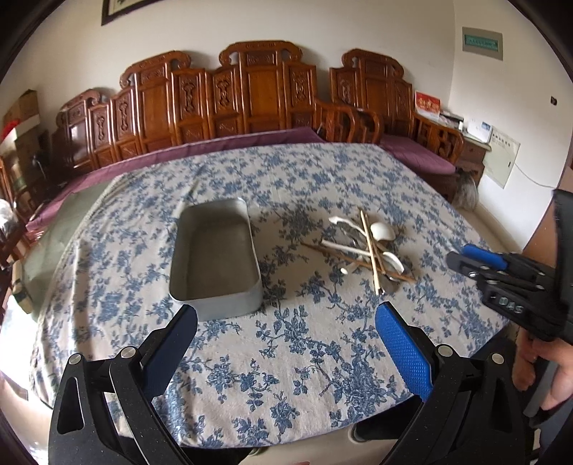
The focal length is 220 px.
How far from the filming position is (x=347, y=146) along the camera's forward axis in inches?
30.35

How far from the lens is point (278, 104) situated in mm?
1190

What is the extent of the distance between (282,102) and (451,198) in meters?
1.280

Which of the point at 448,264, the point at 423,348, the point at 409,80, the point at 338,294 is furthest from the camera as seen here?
the point at 409,80

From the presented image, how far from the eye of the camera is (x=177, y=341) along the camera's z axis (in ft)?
0.287

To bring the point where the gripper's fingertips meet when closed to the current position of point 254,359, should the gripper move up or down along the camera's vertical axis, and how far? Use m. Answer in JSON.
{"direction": "down", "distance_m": 0.106}

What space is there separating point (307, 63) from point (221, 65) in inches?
21.94

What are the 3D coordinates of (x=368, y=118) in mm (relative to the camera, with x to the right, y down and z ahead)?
(405, -616, 906)

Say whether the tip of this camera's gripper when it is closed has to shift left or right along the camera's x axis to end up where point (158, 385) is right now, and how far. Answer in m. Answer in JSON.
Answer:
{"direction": "left", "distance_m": 0.051}

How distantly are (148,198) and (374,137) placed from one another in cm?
94.4

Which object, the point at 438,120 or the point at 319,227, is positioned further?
the point at 438,120

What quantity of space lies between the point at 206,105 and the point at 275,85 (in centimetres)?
44.7

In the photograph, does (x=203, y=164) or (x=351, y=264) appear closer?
(x=351, y=264)

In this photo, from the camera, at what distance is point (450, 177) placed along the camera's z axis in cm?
103.2

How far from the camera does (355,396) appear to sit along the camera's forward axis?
7.94 inches

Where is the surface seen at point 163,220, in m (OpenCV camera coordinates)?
(-0.275, -0.052, 0.439)

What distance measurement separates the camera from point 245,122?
1.214 meters

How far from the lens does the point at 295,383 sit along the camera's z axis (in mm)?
218

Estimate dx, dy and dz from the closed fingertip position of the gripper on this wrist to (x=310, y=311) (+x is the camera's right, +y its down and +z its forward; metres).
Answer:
(0.033, 0.058, 0.161)

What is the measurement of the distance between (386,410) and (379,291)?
0.580 feet

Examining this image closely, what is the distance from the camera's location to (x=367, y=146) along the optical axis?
794mm

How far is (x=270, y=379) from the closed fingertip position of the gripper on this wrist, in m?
0.155

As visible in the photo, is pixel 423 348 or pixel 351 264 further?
pixel 351 264

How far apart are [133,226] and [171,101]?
3.660 ft

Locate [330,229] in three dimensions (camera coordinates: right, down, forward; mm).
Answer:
(84, -26, 413)

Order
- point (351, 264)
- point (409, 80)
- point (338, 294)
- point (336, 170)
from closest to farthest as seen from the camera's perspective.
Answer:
point (338, 294) < point (351, 264) < point (336, 170) < point (409, 80)

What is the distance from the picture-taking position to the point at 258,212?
451 mm
